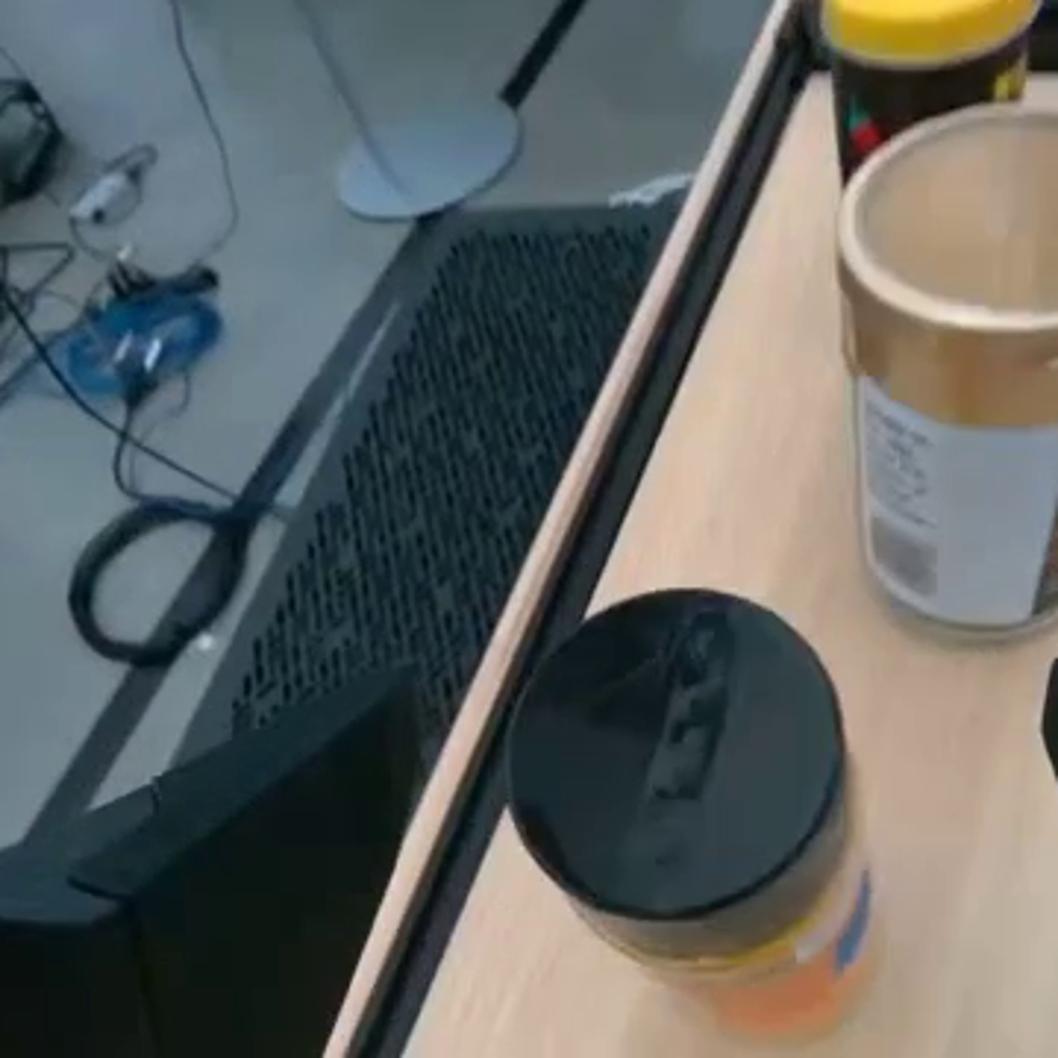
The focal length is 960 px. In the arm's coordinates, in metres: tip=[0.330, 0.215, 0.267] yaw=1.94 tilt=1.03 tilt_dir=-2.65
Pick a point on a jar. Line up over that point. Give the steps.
Jar: at (686, 800)
Going straight down, the gripper lands at: (762, 738)
Error right in the image ≈ -0.010 m
Error up in the image ≈ -0.007 m
Image right, in the arm's axes = (cos(yaw), sin(yaw)) = (cos(1.94), sin(1.94)) = (-0.361, 0.933)
Image up, in the arm's axes = (-sin(yaw), cos(yaw)) = (-0.933, -0.361)
Move = error right · image right + error up · image up = -0.010 · (-0.361, 0.933) + (-0.007) · (-0.933, -0.361) = (0.010, -0.007) m
New position = tip + move = (0.330, 0.215) + (0.010, -0.007) = (0.340, 0.208) m
Length of the move = √(0.010² + (-0.007)²) = 0.012 m
Lined up to begin with (within 0.02 m)? 0.012 < 0.02, so yes
